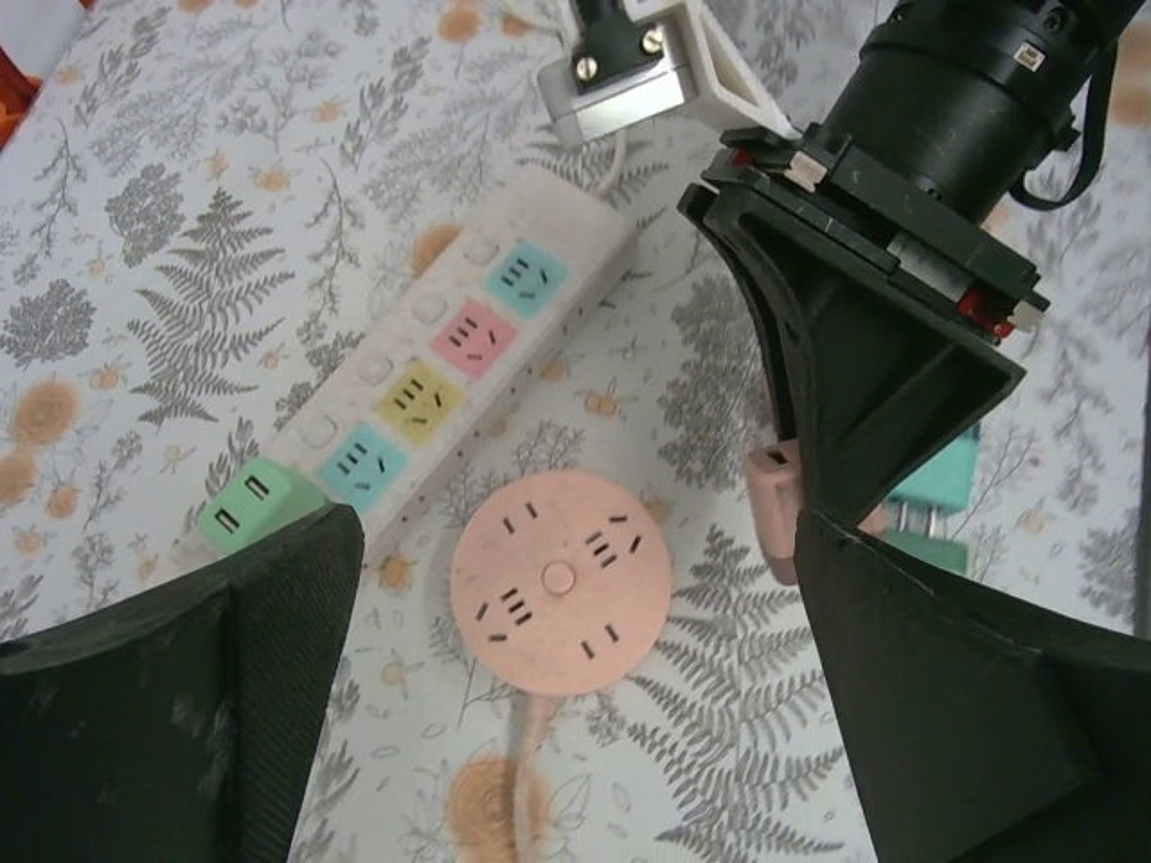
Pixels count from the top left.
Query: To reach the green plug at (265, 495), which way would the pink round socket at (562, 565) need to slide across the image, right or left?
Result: Left
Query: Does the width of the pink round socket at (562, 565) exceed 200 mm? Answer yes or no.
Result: No
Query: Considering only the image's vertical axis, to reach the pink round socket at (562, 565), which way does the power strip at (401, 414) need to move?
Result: Down
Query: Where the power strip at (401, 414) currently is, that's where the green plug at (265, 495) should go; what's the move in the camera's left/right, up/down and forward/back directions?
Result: Right: 46 mm, then up: 36 mm, then forward: 52 mm
